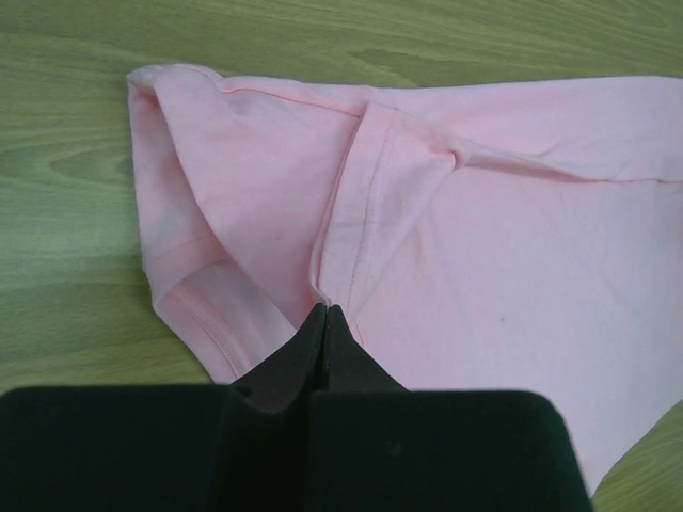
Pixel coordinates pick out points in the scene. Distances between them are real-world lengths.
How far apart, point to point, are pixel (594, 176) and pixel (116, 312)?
39.5 cm.
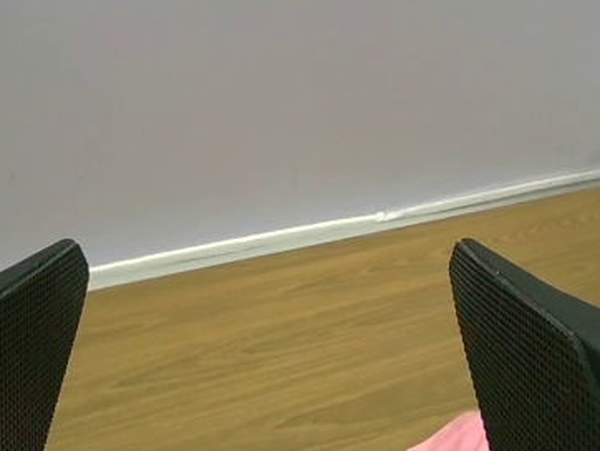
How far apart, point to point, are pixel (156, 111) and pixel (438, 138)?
33.9 cm.
